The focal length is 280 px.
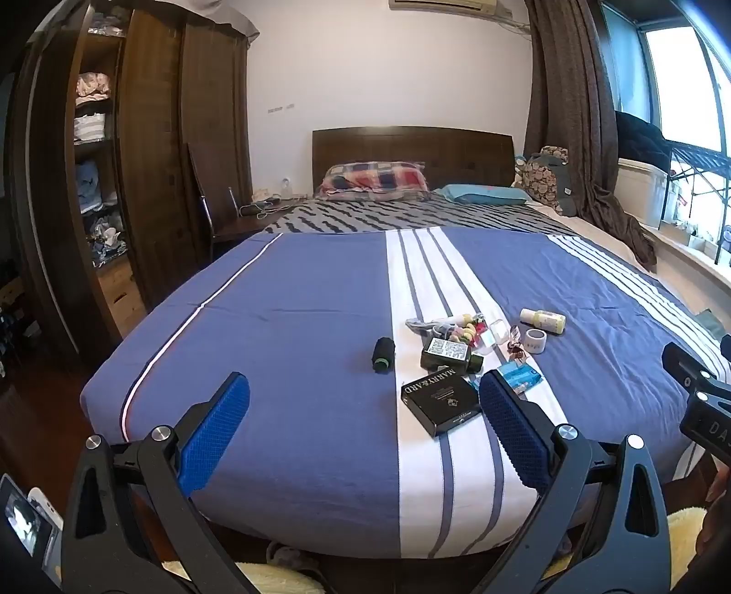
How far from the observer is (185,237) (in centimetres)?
137.2

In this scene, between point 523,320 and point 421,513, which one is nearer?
point 421,513

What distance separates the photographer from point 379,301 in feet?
1.738

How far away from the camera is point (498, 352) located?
0.370 m

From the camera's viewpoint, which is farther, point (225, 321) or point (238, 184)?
point (238, 184)

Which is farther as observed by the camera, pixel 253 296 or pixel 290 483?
pixel 253 296

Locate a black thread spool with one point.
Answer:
(382,354)

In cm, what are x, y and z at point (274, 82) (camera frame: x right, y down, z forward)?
(-71.4, -163.6, 162.6)

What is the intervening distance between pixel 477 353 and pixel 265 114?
2.233 m

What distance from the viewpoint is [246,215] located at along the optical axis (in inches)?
67.94

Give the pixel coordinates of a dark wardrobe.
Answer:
(151,160)

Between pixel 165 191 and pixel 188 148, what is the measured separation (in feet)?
0.928

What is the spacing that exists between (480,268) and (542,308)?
0.209 m

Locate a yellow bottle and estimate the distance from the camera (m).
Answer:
(543,320), 0.396 m

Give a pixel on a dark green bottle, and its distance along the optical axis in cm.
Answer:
(450,355), 34.3 cm

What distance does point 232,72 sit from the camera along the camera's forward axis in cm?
144.9

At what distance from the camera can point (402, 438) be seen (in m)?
0.265

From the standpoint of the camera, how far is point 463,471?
0.735 ft

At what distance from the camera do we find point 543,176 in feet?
4.704

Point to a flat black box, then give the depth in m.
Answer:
[441,402], 0.278 m

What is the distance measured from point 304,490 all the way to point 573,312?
53.6cm

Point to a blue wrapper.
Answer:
(521, 375)

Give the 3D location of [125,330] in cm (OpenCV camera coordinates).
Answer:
(-117.9, 17.4, 99.2)
